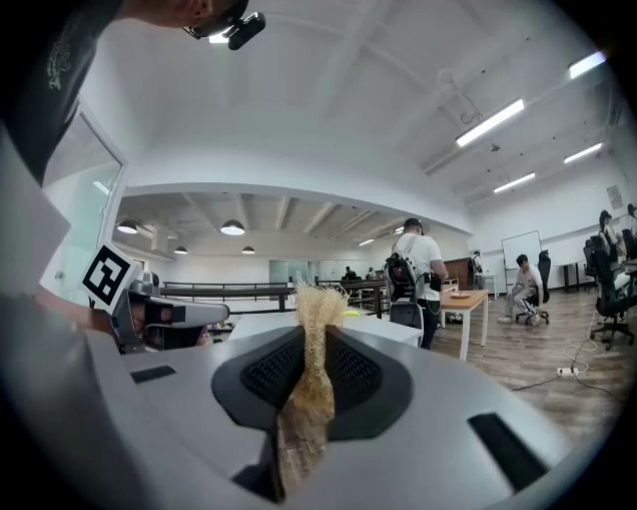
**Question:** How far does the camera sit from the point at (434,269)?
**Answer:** About 1.054 metres.

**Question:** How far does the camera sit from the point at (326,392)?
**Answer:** About 0.101 metres.

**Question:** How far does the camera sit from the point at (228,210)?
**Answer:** About 4.872 metres.

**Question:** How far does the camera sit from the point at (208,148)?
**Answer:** About 1.475 metres.

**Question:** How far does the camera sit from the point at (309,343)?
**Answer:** About 0.108 metres.

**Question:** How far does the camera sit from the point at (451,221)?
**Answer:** About 3.177 metres.

